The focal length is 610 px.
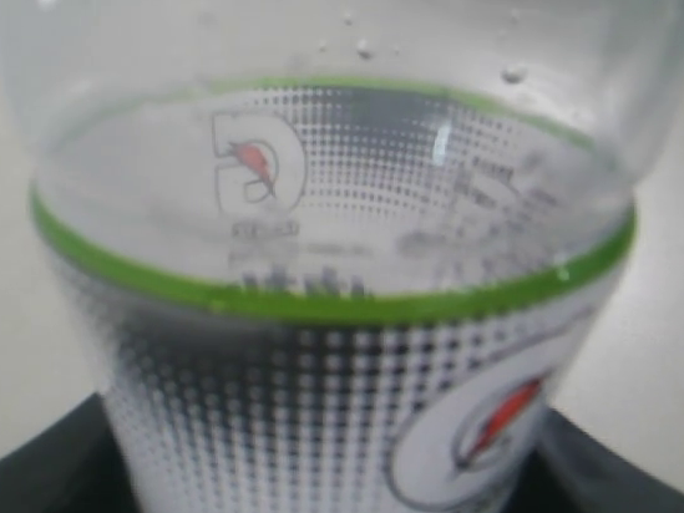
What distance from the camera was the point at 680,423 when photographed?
7.80 inches

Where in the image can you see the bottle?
[333,330]

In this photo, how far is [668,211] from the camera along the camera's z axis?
0.280m

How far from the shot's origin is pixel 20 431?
0.698 ft

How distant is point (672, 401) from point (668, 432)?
0.013m

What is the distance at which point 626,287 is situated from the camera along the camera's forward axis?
0.808 ft

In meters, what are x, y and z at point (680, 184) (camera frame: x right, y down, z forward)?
(0.158, -0.034, 0.294)

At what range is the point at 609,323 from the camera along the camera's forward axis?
0.760 ft

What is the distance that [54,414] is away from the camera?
21.6 centimetres

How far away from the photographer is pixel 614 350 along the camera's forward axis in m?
0.222

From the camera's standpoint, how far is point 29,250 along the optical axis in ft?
0.950

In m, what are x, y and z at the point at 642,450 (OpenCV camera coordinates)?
(0.090, 0.058, 0.192)
